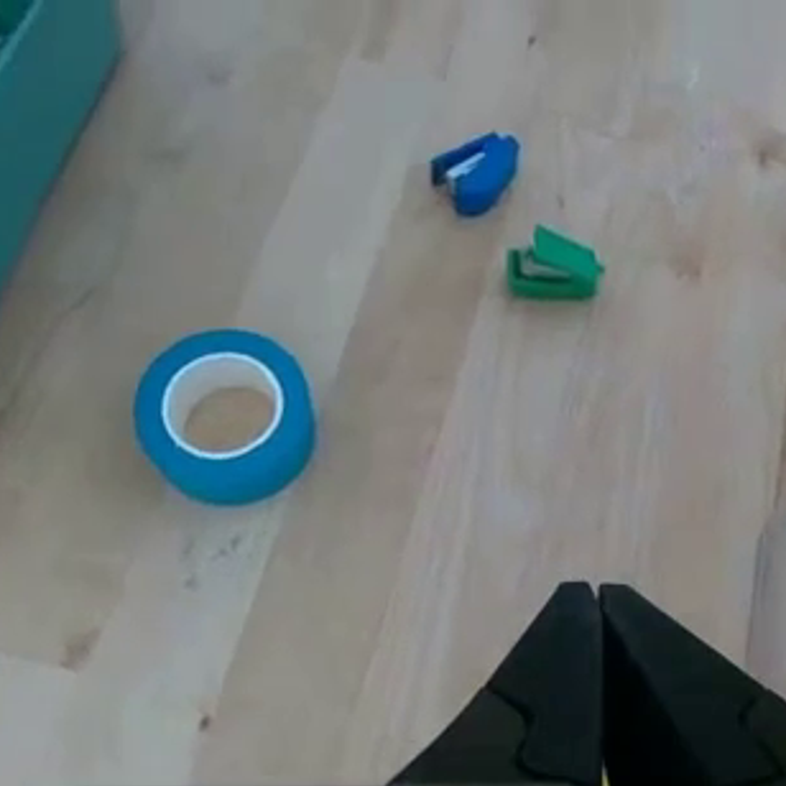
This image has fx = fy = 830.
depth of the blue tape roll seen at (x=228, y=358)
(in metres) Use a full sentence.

In this image, the depth of the blue tape roll seen at (x=228, y=358) is roughly 0.306 m.

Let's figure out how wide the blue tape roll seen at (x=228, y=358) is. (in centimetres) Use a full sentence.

The width across the blue tape roll seen at (x=228, y=358) works out to 6.2 cm.

